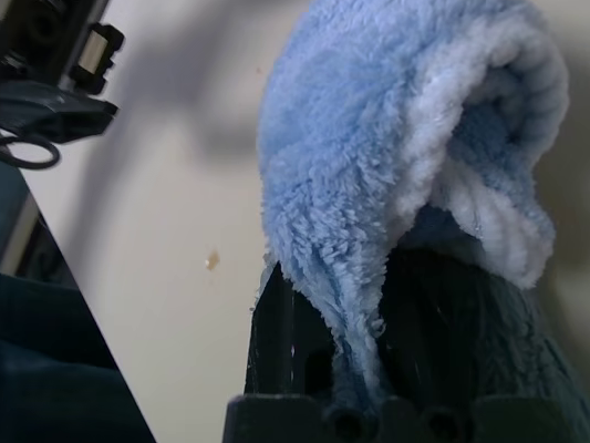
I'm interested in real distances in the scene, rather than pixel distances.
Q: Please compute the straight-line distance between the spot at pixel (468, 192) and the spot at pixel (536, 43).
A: 3.0 centimeters
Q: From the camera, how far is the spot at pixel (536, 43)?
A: 7.8 centimeters
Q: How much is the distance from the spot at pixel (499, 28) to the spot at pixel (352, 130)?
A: 3.2 centimeters
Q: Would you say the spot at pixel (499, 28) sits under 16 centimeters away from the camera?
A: Yes
